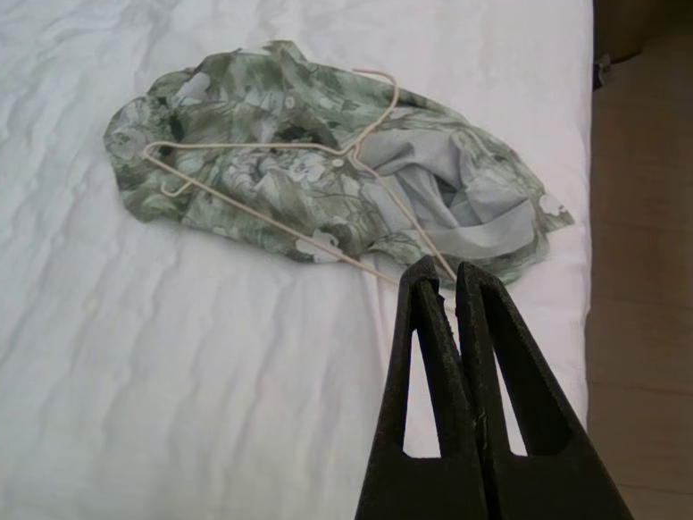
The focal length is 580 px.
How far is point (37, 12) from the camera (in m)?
0.774
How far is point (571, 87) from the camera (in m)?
0.753
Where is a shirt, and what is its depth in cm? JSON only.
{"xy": [318, 166], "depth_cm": 61.7}
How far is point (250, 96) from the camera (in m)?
0.661
